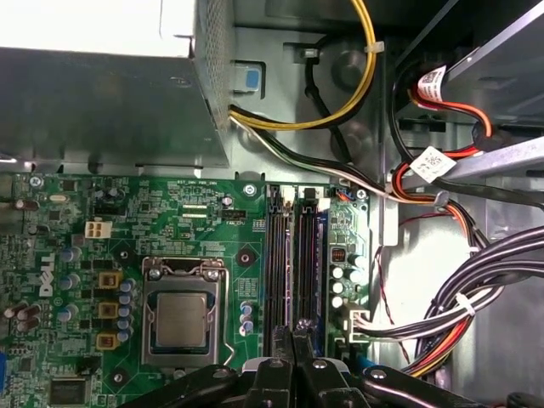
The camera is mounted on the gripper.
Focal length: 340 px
measured depth of the surface at (x=155, y=289) ... 20.5cm
shallower of the surface at (x=197, y=217) and the surface at (x=159, y=98) ... The surface at (x=159, y=98)
Distance (the surface at (x=197, y=217), the surface at (x=170, y=172)) ... 3.4cm
lens-to-surface at (x=288, y=312) distance ... 21.0cm
lens-to-surface at (x=389, y=235) distance ... 22.7cm
the surface at (x=170, y=172) range from camera ... 21.8cm
